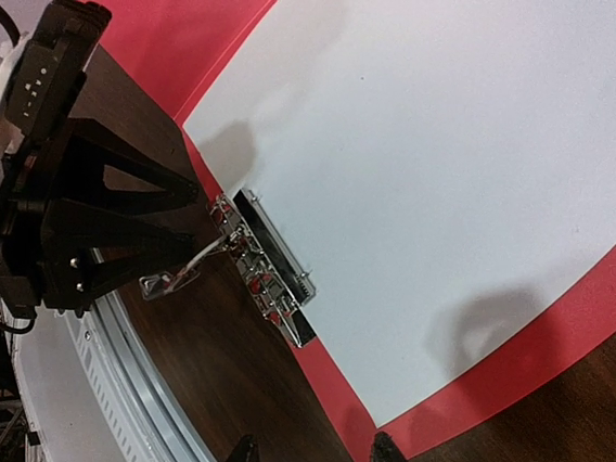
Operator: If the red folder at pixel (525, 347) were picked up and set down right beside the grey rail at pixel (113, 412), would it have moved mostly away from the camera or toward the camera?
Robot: away from the camera
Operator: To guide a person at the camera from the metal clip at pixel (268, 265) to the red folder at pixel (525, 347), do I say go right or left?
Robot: right
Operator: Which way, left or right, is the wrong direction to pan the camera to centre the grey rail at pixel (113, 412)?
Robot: right
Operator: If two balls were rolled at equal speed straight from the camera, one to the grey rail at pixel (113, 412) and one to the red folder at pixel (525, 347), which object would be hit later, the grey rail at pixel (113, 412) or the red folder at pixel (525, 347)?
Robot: the grey rail
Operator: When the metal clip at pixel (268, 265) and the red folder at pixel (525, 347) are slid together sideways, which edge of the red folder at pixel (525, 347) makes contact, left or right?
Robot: left
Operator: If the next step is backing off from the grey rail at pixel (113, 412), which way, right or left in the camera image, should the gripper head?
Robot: right
